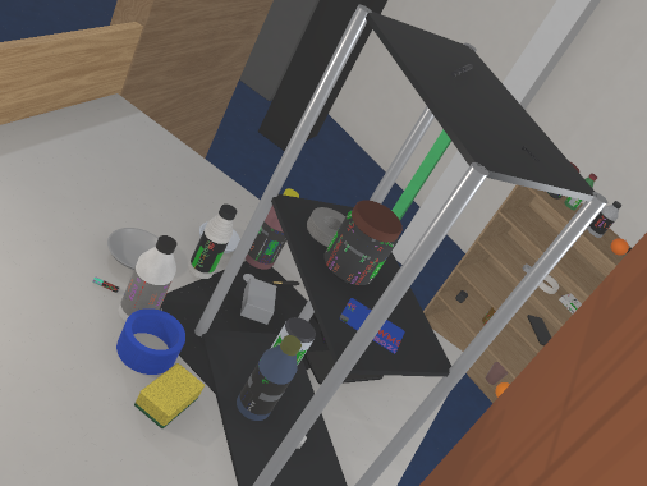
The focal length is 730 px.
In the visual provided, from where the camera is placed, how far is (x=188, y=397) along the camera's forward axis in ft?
3.639

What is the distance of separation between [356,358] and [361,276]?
0.172 metres

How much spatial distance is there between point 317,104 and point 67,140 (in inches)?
28.78

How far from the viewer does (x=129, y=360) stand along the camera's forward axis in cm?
113.8

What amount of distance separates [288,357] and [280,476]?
0.593 feet

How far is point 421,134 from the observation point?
3.579 feet

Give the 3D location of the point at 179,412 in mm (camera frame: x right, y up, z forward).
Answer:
(-217, -256, 1112)

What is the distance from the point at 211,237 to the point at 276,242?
159 millimetres

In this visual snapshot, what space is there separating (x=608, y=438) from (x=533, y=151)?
32.2cm

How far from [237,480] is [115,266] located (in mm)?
450

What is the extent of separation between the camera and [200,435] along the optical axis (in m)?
1.110

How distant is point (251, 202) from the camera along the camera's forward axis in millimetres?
1636

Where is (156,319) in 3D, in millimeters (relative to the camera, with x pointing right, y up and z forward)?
(-271, -123, 1195)

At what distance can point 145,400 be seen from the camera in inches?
42.63

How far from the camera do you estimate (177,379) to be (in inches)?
44.30

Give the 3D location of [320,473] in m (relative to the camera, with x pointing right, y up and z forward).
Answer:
(-0.005, -0.361, 1.139)

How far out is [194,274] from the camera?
1367 mm

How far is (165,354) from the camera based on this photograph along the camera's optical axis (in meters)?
1.132
